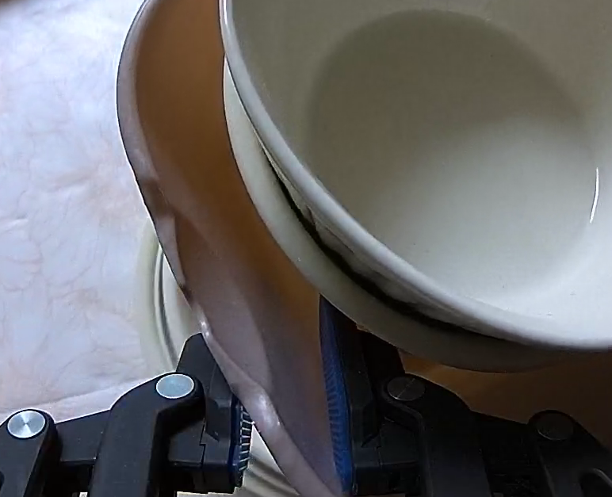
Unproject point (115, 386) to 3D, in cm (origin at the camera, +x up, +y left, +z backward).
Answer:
(-6.9, 9.0, -21.7)

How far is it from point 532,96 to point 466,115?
25 mm

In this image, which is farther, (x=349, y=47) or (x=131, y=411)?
(x=349, y=47)

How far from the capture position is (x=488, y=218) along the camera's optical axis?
4.83 inches

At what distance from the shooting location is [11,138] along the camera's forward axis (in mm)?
246

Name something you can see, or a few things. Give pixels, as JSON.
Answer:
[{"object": "pale pink scalloped tray", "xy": [165, 130]}]

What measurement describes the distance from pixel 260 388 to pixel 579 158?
0.364 ft

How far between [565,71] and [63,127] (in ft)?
0.822

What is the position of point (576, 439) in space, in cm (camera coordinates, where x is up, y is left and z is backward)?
(-3.4, -4.5, -7.0)

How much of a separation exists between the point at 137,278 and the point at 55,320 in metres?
0.051

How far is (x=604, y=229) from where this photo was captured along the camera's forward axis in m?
0.117

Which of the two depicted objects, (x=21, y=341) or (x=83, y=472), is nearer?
(x=83, y=472)

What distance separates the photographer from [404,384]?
0.084 m

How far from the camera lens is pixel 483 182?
12.5cm

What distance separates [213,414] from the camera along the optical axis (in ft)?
0.263

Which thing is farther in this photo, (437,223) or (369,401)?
(437,223)

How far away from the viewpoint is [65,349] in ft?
0.724

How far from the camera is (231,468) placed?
7.3cm
